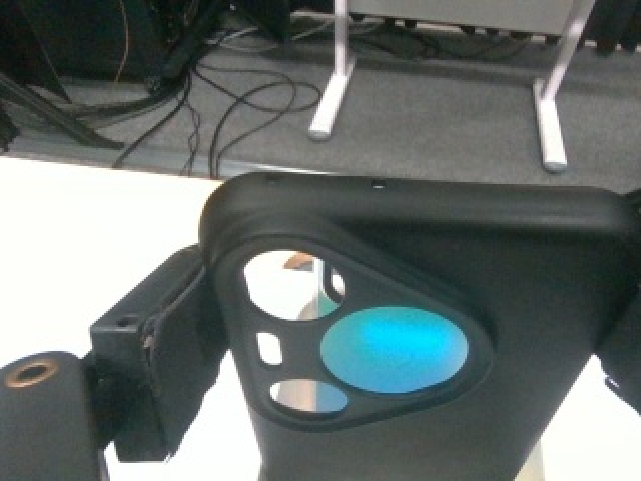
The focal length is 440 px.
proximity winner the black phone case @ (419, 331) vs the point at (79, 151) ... black phone case @ (419, 331)
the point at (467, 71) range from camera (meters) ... 1.7
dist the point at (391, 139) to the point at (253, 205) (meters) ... 1.4
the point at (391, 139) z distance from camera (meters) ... 1.4
